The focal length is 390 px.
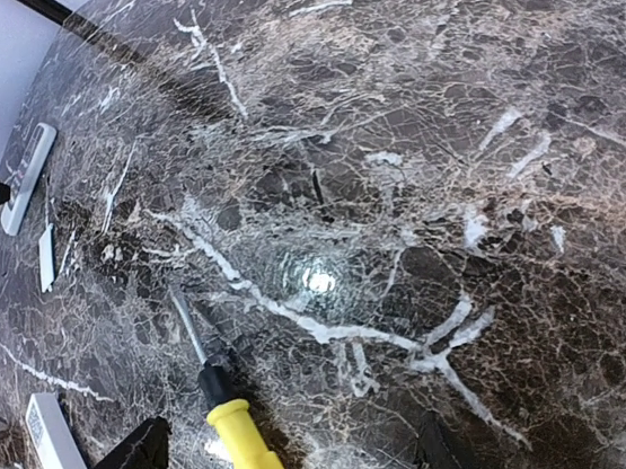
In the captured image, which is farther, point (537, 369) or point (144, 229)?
point (144, 229)

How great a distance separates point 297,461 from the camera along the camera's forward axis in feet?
0.449

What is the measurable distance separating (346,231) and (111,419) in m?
0.185

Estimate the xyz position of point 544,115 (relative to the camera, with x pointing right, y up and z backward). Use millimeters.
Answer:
(88, 46, -125)

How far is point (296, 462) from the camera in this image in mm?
137

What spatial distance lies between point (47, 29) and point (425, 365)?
84.1cm

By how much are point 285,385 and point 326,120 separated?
0.118 m

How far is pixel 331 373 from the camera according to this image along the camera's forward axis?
0.464 ft

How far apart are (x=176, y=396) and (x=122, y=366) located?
0.170ft

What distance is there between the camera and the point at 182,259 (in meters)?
0.197

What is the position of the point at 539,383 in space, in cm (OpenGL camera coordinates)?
(7.5, -4.8, -10.5)

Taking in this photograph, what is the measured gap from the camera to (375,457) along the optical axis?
0.406 feet

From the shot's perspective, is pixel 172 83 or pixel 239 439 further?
pixel 172 83

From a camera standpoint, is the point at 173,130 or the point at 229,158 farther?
the point at 173,130

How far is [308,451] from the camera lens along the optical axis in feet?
0.447

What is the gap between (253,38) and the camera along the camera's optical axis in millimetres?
219

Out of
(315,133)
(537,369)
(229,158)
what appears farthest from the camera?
(229,158)

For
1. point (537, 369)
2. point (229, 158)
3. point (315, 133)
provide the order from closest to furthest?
point (537, 369)
point (315, 133)
point (229, 158)

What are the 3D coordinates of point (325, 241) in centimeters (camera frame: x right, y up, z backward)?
(0.5, -0.3, -15.8)

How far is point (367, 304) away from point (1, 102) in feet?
2.457

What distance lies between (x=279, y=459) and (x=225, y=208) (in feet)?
0.398

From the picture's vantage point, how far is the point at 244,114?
7.96 inches

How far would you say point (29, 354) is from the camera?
0.903ft
